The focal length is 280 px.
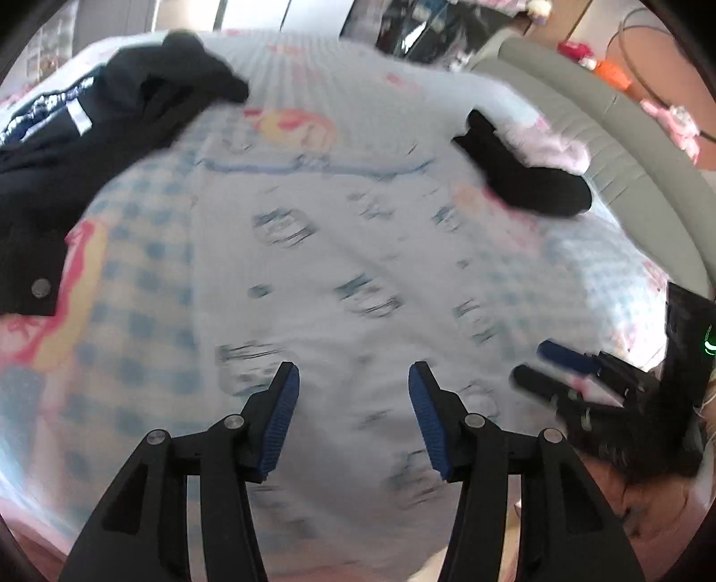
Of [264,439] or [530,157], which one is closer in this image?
[264,439]

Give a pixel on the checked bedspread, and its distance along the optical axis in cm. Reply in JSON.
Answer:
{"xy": [148, 287], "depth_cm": 12.9}

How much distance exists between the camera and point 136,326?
0.115 metres

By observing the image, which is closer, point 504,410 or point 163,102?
point 504,410

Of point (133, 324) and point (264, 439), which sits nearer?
point (264, 439)

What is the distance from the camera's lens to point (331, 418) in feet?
0.436

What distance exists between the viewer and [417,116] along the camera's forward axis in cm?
48.3

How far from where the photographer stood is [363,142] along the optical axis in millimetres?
321

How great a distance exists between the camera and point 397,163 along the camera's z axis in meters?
0.316

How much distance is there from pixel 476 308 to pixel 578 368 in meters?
0.107

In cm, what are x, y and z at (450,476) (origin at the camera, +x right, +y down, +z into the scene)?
(2.7, 4.9, 6.0)

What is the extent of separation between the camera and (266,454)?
0.224ft

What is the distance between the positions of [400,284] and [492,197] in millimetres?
311

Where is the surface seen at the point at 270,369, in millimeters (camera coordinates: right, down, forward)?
(-42, 37, 135)

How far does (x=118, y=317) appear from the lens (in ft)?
0.361

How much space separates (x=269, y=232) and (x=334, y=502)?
17.2cm

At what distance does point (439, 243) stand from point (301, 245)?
0.432 ft

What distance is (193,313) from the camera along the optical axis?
0.135 meters
